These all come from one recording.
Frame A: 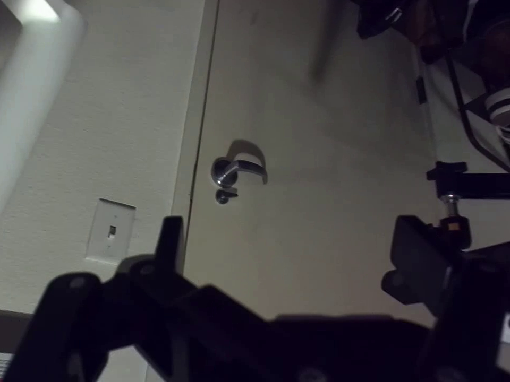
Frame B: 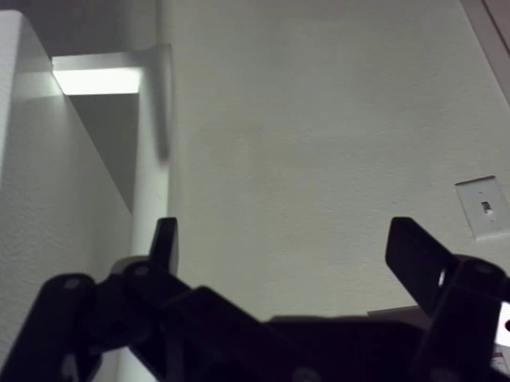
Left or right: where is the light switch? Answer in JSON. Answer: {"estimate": "right"}
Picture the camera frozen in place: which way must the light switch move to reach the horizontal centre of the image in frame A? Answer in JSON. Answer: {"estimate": "right"}
